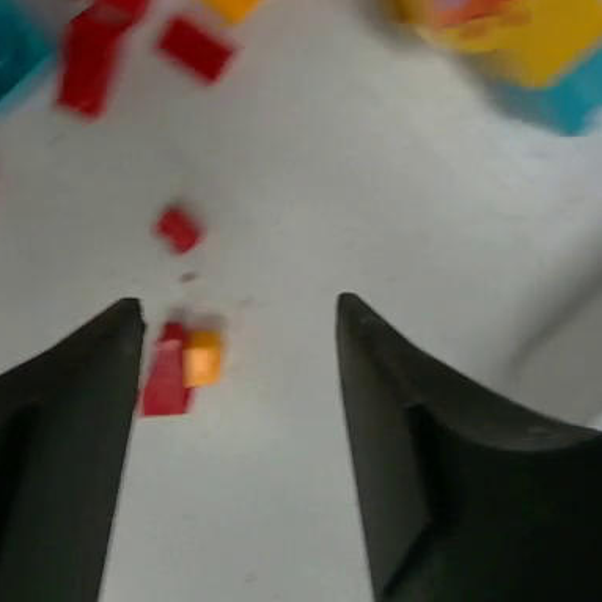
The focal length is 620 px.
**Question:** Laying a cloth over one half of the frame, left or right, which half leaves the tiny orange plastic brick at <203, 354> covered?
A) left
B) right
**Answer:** A) left

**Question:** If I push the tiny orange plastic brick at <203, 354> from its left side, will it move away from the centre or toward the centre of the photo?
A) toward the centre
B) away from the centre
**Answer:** A) toward the centre

